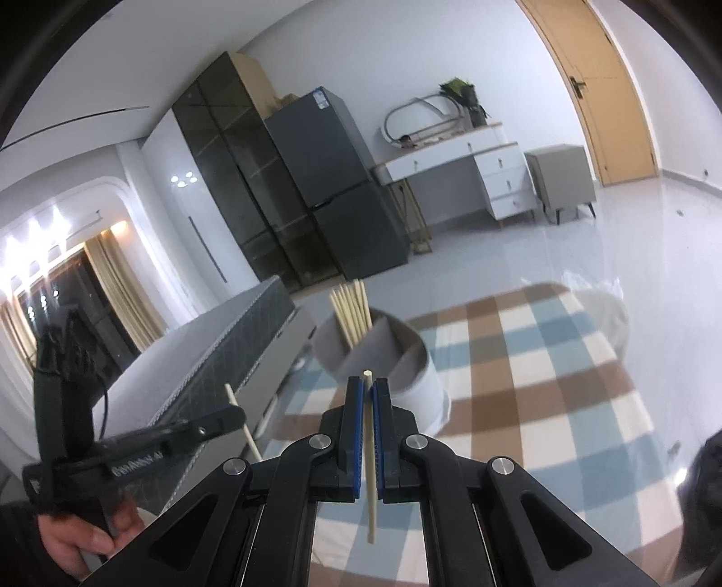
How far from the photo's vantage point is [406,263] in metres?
1.961

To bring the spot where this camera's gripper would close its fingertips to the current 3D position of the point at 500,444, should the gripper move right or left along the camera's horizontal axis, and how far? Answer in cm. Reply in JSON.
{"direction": "right", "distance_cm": 15.7}

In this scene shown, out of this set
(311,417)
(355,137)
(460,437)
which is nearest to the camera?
(460,437)

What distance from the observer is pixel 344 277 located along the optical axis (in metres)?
2.207

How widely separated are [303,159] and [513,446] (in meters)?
1.929

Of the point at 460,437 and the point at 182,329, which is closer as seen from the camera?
the point at 460,437

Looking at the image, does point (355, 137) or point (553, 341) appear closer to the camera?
point (553, 341)

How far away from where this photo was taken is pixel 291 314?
4.299ft

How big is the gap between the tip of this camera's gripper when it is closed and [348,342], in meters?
0.219

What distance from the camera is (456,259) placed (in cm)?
166.1

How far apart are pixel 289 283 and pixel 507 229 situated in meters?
1.823

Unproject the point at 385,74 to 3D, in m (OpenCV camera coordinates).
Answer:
(0.137, -1.909, 1.612)

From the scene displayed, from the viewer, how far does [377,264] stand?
2.009 metres

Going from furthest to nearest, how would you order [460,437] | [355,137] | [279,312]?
[355,137] → [279,312] → [460,437]

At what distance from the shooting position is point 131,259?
306.6cm

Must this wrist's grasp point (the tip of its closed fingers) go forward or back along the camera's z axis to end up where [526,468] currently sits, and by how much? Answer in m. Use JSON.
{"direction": "forward", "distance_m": 0.104}

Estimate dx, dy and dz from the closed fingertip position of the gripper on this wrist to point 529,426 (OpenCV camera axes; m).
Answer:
(0.194, 0.100, 0.146)

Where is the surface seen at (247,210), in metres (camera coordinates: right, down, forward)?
(-1.002, -0.862, 2.051)

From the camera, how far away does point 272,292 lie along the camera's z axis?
3.988ft

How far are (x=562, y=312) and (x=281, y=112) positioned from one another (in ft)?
6.521

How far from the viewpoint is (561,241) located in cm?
126.1

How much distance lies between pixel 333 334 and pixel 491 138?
1.791 m

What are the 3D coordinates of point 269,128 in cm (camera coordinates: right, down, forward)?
(-69.5, -130.0, 155.4)

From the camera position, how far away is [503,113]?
157.6cm

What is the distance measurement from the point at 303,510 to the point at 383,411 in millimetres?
48

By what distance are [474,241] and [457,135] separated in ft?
2.441

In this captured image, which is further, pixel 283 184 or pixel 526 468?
pixel 283 184
